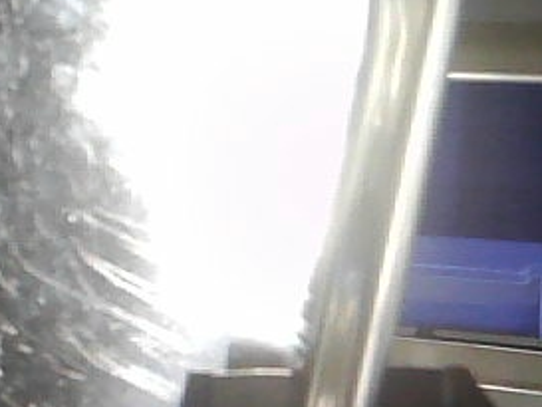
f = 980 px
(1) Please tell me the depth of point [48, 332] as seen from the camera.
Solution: about 18.1 centimetres
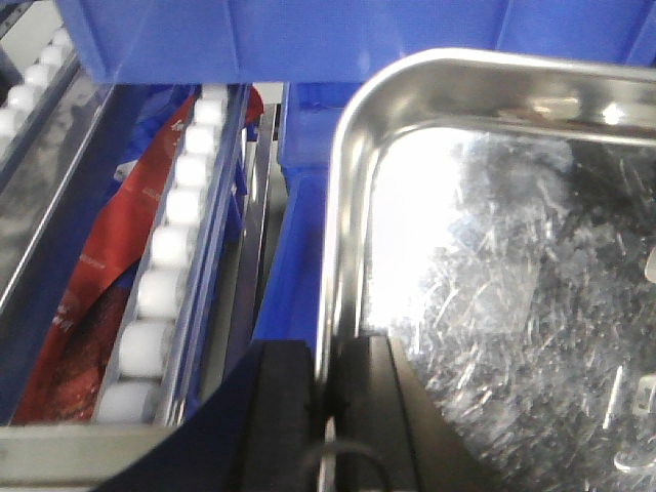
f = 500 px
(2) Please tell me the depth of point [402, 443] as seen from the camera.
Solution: about 7.8 centimetres
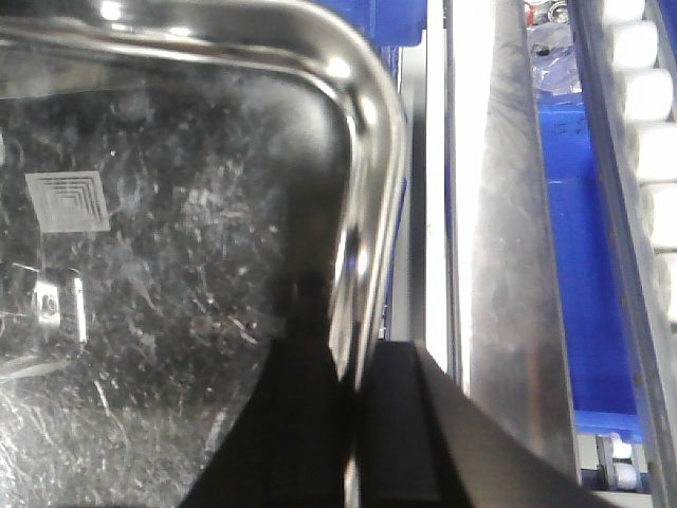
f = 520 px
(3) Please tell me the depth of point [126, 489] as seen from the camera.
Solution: about 15.6 centimetres
